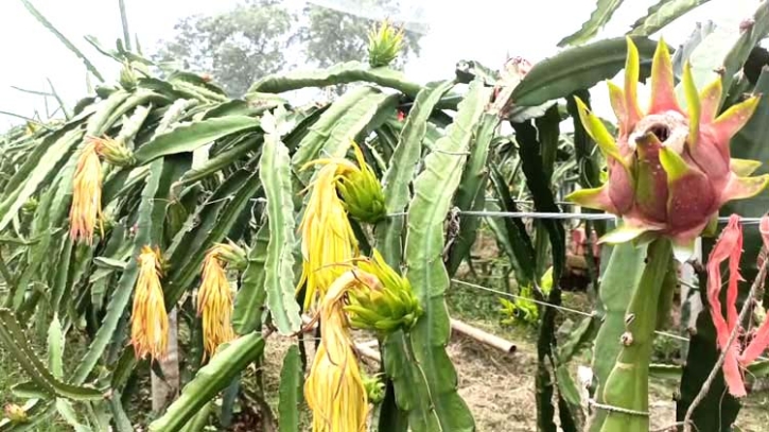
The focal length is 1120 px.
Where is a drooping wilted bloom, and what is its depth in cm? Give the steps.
Position in the image: (325, 236)
Endpoints: (308, 309), (331, 161)
Span in the image = sqrt((331 - 308)**2 + (309 - 161)**2) = 150 px
True span ~ 20.1 cm
Depth = focal length * true span / span in the image = 1120 * 20.1 / 150 = 150.1 cm
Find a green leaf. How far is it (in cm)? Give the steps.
Position in the image: (280, 236)
Endpoints: (274, 134), (284, 333)
Span in the image = sqrt((284 - 274)**2 + (333 - 134)**2) = 199 px
True span ~ 31.3 cm
Depth = focal length * true span / span in the image = 1120 * 31.3 / 199 = 176.2 cm
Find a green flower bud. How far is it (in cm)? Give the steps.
Position in the image: (383, 299)
Endpoints: (362, 261), (400, 329)
Span in the image = sqrt((400 - 362)**2 + (329 - 261)**2) = 78 px
True span ~ 10.0 cm
Depth = focal length * true span / span in the image = 1120 * 10.0 / 78 = 143.6 cm
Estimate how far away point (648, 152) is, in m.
1.14
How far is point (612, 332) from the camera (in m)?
1.31
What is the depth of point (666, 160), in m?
1.11
